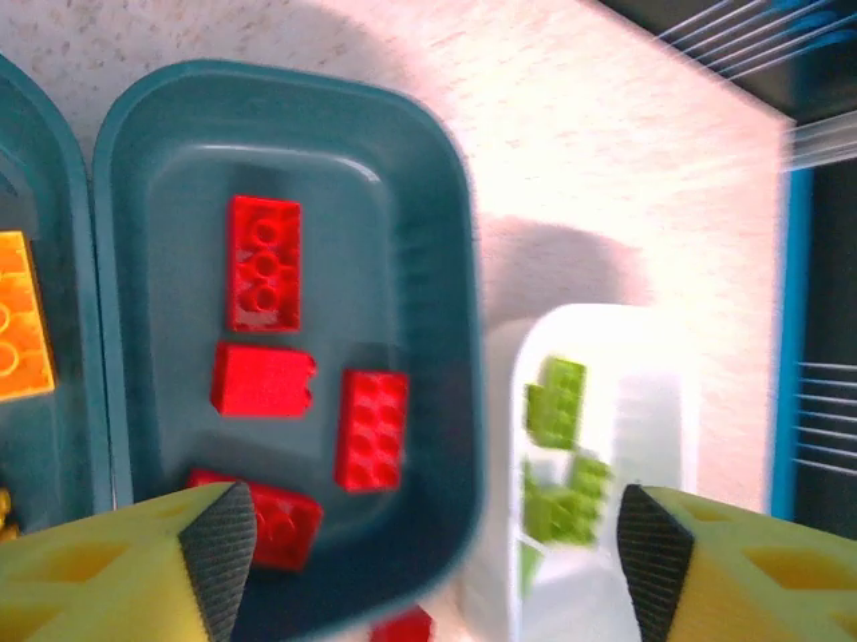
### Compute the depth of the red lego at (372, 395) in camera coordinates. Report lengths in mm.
284 millimetres

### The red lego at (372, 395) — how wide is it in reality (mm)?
35 millimetres

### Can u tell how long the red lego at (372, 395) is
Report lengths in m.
0.065 metres

